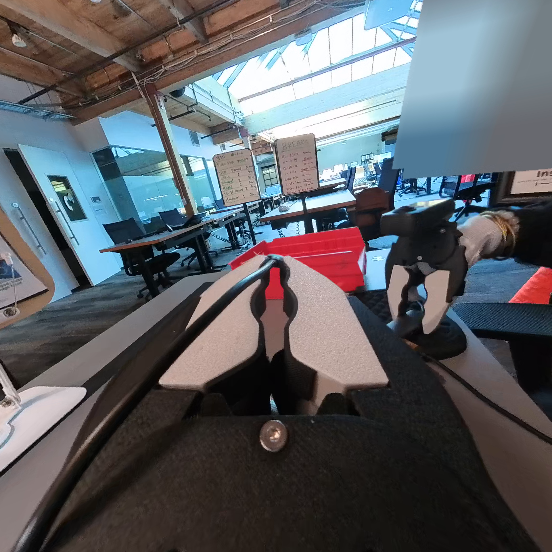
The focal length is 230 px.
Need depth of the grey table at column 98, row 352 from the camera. 0.49 m
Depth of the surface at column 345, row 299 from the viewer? 0.09 m
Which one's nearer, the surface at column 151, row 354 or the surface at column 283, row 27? the surface at column 151, row 354
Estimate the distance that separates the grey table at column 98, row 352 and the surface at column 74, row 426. 0.21 m
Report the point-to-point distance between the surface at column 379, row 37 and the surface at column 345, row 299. 6.61 m
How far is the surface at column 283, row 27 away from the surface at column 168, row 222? 3.28 m
